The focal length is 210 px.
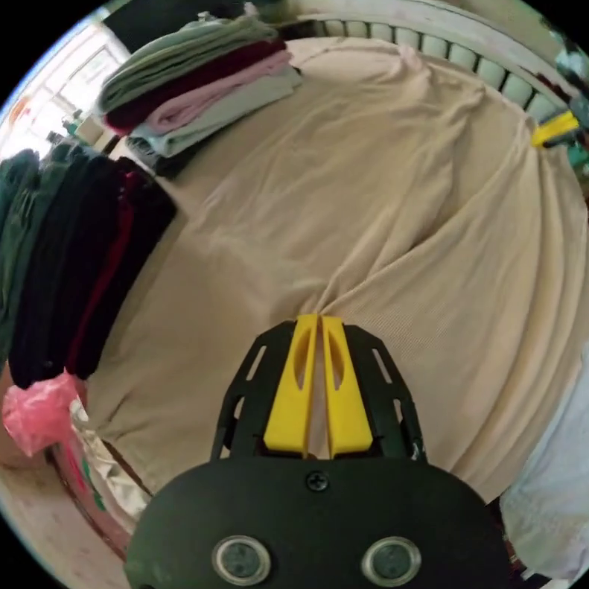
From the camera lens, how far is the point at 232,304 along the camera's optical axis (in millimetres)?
216

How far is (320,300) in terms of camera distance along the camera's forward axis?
0.637ft

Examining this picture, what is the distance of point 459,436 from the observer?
13.7 centimetres

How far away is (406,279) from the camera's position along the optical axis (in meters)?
0.183

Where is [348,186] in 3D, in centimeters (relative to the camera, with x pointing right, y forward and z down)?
(6.0, 22.5, -12.8)

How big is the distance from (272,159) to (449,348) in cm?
31.7

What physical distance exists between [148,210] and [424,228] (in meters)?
0.355

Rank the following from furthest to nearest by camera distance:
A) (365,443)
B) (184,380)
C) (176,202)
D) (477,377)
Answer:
(176,202)
(184,380)
(477,377)
(365,443)

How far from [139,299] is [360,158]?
1.204ft

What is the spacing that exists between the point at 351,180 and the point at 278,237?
0.366 ft

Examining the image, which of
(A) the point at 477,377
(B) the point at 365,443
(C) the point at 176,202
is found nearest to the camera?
(B) the point at 365,443

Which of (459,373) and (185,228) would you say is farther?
(185,228)

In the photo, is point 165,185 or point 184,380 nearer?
point 184,380

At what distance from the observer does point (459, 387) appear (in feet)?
0.492

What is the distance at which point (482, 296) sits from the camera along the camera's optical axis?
162 millimetres

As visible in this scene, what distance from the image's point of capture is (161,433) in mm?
215

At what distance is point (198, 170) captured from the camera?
0.302 m

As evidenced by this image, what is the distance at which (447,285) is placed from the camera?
0.570 ft

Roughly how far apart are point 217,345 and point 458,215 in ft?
1.024

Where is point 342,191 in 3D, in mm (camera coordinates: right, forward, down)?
(53, 225, -121)

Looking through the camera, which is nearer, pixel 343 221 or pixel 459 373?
pixel 459 373

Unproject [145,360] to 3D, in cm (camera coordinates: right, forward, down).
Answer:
(-21.2, 24.5, 8.5)

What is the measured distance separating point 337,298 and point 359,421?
0.139 meters
